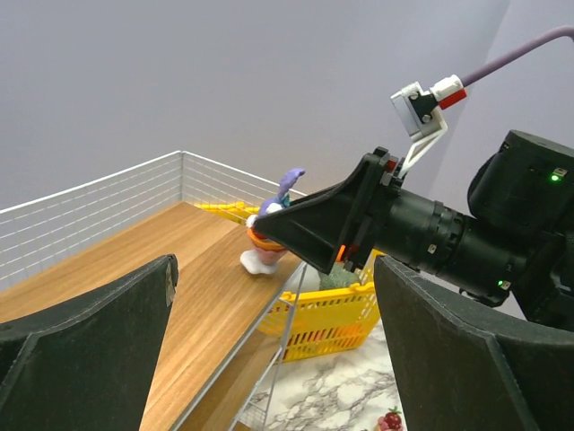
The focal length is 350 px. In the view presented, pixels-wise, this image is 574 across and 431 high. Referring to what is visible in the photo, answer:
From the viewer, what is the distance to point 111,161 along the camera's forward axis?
2.227 ft

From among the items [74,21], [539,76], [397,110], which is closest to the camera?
[397,110]

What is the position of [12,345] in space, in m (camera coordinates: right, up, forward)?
(-0.050, -0.023, 0.063)

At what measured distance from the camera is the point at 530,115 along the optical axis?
31.86 inches

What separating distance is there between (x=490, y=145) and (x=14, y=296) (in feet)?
3.28

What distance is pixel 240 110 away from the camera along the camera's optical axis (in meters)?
0.73

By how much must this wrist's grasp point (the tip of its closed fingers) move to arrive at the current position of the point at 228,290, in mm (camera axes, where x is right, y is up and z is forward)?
(-53, -50, 192)

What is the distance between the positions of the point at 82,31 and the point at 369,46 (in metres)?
0.55

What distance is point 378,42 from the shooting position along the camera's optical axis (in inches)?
30.13

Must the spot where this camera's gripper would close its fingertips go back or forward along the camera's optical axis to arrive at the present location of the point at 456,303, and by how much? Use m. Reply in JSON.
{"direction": "back", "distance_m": 0.059}

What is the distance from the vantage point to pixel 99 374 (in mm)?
90

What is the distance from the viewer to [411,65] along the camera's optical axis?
0.82 m

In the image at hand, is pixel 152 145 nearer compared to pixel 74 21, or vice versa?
pixel 74 21

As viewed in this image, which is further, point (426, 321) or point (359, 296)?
point (359, 296)

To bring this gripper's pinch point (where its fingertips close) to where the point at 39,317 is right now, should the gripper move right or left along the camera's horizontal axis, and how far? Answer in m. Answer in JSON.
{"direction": "left", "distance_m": 0.054}

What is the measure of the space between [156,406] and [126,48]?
580mm

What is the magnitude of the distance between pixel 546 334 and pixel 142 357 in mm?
112

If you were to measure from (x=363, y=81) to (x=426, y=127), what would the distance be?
1.962ft

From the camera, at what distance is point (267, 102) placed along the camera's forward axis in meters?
0.74

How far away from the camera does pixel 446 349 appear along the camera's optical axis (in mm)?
82

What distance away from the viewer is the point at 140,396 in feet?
0.37

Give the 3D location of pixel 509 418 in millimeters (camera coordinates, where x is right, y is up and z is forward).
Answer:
(40, -36, 63)

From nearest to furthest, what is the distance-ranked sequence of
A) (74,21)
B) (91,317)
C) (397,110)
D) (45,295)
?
1. (91,317)
2. (397,110)
3. (45,295)
4. (74,21)

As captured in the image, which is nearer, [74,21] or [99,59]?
[74,21]

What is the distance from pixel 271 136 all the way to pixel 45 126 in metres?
0.42

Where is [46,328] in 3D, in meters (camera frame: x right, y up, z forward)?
(-0.053, -0.024, 0.076)

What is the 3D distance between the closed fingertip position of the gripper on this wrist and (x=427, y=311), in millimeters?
71
